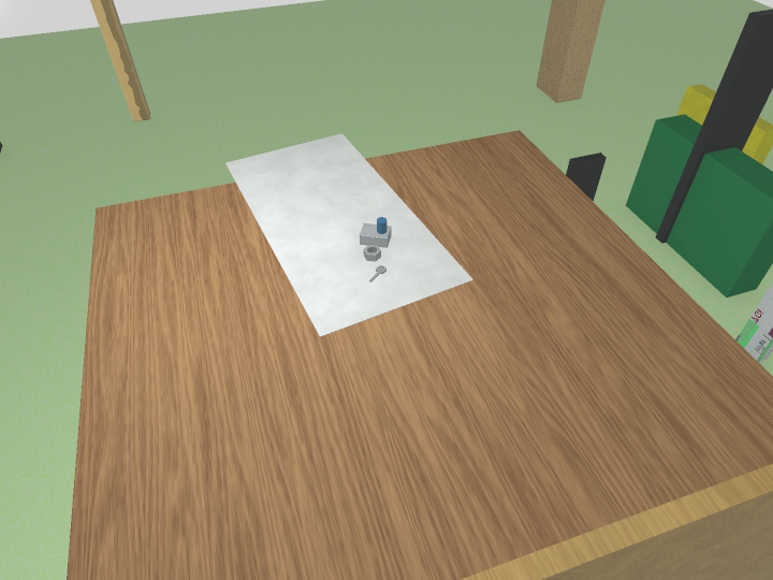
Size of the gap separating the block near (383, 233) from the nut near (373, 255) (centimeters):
1.6
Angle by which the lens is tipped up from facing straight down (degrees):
46
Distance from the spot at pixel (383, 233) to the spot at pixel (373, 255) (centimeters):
6.2
